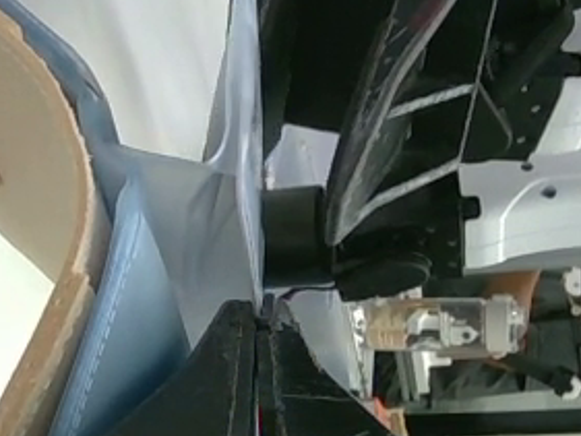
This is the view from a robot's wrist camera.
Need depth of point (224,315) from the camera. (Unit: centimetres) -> 13
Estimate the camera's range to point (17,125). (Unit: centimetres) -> 13
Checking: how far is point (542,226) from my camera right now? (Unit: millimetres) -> 445
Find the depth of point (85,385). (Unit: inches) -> 4
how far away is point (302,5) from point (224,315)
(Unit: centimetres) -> 13
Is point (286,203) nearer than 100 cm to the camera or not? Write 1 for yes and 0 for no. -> 1
